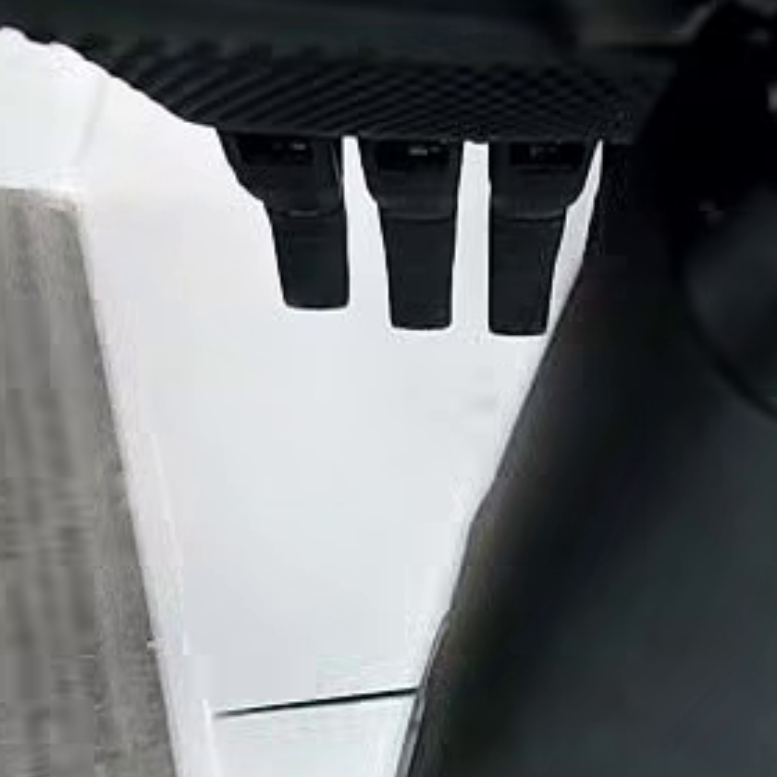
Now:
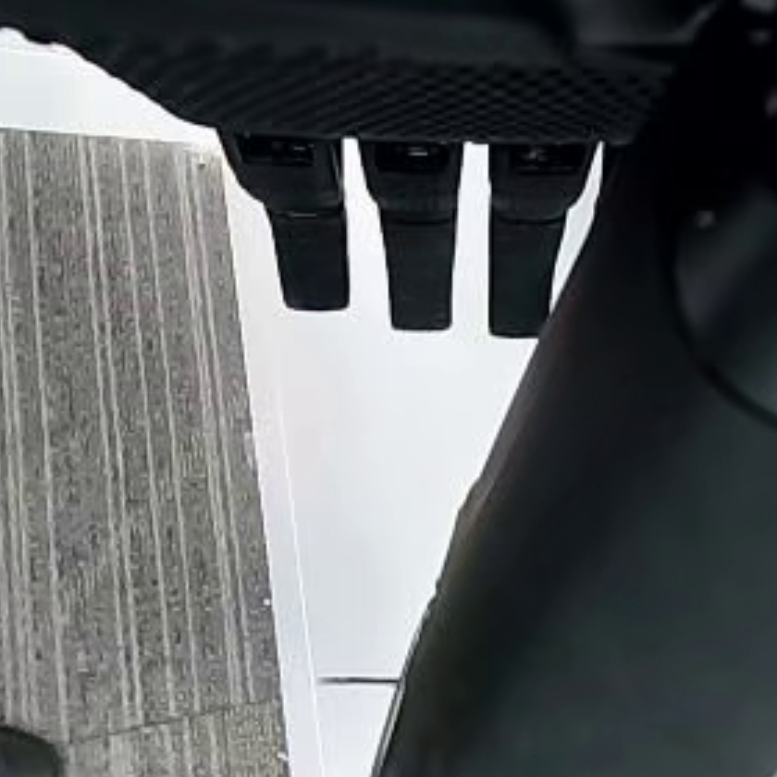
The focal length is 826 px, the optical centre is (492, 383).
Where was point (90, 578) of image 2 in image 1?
out of view
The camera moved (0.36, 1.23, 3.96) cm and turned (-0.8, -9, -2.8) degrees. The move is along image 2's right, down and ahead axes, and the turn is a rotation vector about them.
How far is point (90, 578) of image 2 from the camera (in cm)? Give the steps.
In image 1: out of view, so can't triangulate
Depth ~ 53.8 cm
